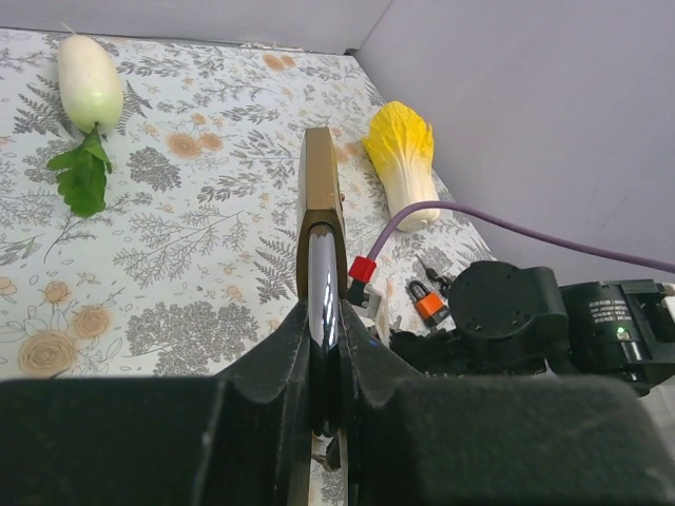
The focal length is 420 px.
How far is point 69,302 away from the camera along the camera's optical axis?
35.9cm

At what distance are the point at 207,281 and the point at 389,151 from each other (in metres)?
0.37

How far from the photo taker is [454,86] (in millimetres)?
811

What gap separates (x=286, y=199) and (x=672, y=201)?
604 millimetres

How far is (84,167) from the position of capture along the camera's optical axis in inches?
15.80

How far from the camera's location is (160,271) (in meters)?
0.42

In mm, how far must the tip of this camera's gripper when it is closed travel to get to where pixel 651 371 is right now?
269

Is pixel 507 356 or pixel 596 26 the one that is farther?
pixel 596 26

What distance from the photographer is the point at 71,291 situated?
0.36m

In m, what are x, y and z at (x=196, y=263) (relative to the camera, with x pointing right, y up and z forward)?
(-0.143, -0.007, 0.446)

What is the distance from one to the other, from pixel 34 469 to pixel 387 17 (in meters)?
0.99

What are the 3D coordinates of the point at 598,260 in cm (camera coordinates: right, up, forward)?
(48.3, -0.7, 73.4)

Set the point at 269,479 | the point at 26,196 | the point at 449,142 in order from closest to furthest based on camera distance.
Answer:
the point at 269,479, the point at 26,196, the point at 449,142

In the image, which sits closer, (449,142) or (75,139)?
(75,139)

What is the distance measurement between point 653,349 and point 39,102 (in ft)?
1.96

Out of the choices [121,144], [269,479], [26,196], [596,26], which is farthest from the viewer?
[596,26]

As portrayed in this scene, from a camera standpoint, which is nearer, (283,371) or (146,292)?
(283,371)

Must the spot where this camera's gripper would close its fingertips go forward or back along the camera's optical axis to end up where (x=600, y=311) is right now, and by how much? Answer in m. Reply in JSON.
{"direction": "forward", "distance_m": 0.147}

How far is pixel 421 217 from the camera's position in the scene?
0.63m

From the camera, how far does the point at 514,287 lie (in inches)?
10.54

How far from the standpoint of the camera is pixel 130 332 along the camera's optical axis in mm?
375

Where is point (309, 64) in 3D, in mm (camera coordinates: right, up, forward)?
(-37, 362, 777)

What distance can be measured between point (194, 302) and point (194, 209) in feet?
0.38

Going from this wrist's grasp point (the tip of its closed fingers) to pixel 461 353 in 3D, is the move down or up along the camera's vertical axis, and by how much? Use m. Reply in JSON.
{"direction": "down", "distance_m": 0.058}

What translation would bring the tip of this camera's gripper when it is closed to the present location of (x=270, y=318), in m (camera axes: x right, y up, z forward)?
(-0.064, -0.051, 0.315)

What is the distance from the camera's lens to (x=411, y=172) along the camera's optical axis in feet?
2.11

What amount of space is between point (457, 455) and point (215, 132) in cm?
58.0
